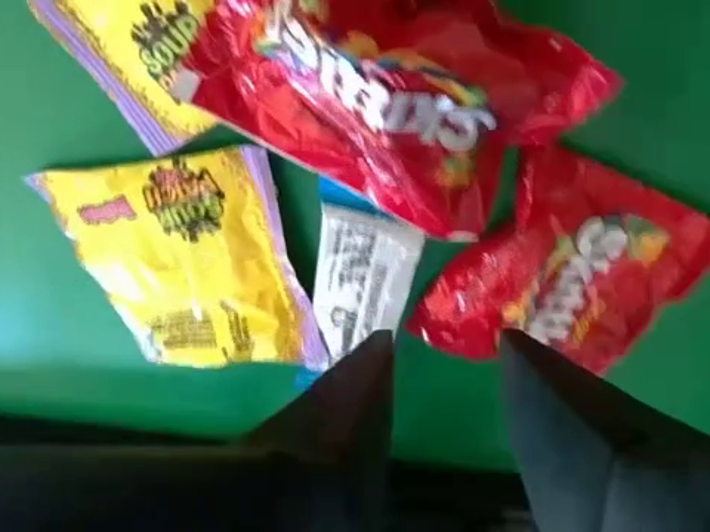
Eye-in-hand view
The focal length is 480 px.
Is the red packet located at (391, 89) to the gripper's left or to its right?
left
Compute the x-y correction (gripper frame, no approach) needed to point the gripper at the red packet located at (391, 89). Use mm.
14 mm to the left, 57 mm up
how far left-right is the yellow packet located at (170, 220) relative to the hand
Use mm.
83 mm to the left
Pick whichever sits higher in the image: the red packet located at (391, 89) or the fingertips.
the red packet located at (391, 89)
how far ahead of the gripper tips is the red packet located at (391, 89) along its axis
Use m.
0.008 m
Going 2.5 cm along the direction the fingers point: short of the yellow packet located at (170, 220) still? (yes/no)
yes
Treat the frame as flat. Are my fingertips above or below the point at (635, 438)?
above
